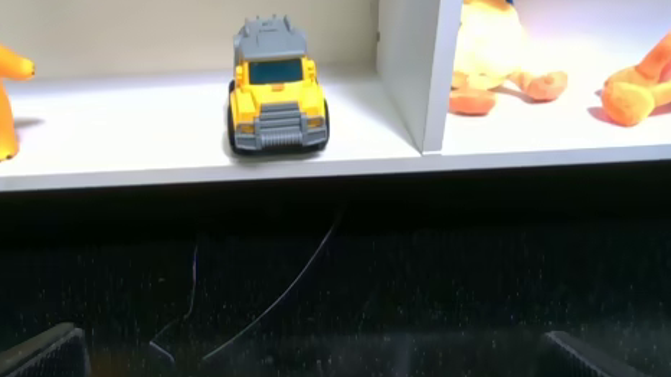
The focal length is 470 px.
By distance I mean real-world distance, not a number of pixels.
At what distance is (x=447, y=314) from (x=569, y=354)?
0.23 metres

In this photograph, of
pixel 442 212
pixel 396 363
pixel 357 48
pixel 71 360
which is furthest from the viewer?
pixel 357 48

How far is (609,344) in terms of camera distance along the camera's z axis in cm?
29.7

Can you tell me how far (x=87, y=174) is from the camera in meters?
0.28

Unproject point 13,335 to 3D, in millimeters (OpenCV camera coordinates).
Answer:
(-215, 99, 283)

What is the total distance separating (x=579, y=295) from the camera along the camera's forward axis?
0.34m

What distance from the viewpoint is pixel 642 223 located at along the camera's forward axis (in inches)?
16.17

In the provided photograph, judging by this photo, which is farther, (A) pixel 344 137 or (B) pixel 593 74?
(B) pixel 593 74

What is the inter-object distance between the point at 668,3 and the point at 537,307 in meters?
0.31

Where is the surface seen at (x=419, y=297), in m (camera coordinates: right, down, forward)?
(0.058, 0.076, 0.329)

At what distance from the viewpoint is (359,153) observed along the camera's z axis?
0.30 meters

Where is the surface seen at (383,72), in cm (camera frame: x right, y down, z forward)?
(3.9, -9.7, 40.5)

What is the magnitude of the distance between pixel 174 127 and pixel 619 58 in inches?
15.55

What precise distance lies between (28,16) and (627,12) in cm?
53.9

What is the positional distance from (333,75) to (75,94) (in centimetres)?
23.1

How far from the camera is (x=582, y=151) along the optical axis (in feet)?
1.02

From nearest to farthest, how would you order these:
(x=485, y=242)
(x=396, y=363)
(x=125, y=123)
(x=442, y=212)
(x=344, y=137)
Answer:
(x=396, y=363) → (x=344, y=137) → (x=125, y=123) → (x=485, y=242) → (x=442, y=212)

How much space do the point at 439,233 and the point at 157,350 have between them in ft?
0.78

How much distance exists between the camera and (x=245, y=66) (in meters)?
0.28

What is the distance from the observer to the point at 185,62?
444 millimetres

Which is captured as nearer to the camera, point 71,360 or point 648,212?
point 71,360

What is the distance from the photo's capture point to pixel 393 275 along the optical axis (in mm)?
348

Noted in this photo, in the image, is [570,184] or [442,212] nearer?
[442,212]
